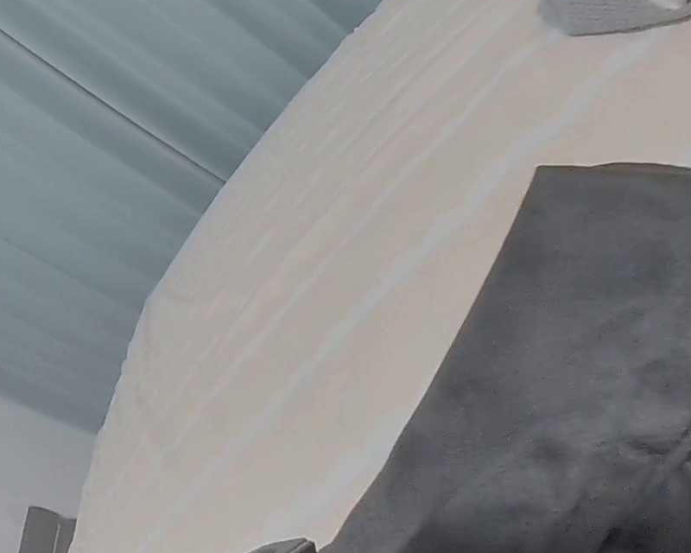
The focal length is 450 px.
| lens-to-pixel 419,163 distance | 10.2 inches |
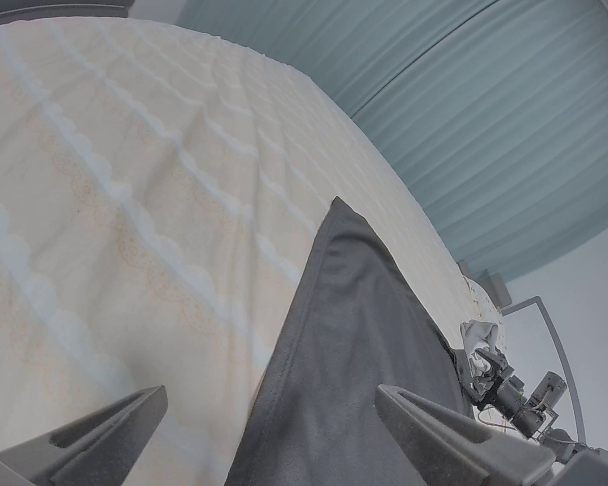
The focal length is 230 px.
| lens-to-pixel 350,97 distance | 55.0 inches |
